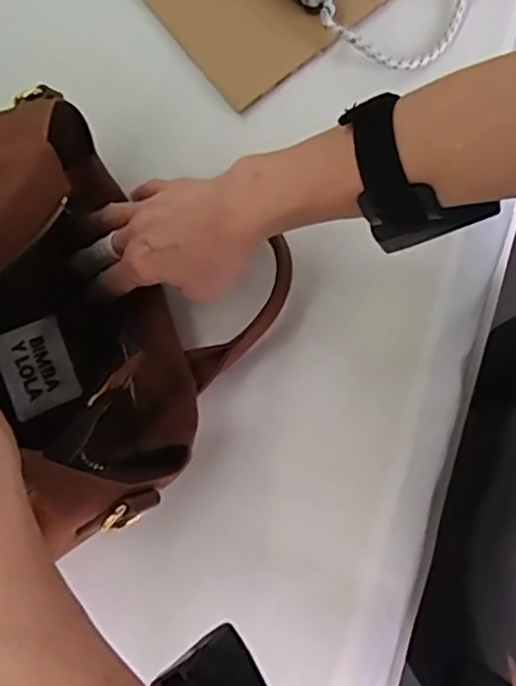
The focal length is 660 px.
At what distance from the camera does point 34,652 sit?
0.211m

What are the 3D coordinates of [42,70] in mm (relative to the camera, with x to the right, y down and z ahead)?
(-174, -222, 537)

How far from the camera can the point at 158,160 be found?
0.491m

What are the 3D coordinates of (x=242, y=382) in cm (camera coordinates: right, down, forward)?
(-0.9, 2.4, 42.9)

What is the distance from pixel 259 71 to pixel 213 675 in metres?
0.382

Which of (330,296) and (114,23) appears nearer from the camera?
(330,296)

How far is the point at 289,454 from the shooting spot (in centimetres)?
42.4

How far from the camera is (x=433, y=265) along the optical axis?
1.388 ft

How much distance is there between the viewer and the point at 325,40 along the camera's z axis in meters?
0.459

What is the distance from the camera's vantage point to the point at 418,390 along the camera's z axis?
0.427 metres

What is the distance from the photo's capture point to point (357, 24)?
0.459 meters

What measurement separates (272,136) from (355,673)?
1.140ft

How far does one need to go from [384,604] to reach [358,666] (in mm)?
36

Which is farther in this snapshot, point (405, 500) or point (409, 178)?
point (405, 500)

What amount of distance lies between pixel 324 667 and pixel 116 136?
0.389 meters

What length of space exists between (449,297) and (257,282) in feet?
0.416

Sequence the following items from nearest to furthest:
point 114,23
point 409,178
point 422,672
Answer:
point 409,178 → point 114,23 → point 422,672

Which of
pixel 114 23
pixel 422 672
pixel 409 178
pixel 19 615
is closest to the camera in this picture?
pixel 19 615

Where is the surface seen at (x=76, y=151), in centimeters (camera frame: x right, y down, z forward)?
(-11.8, -12.7, 43.9)

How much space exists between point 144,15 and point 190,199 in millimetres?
220

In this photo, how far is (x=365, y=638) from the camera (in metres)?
0.398

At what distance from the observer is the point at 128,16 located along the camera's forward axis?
502mm
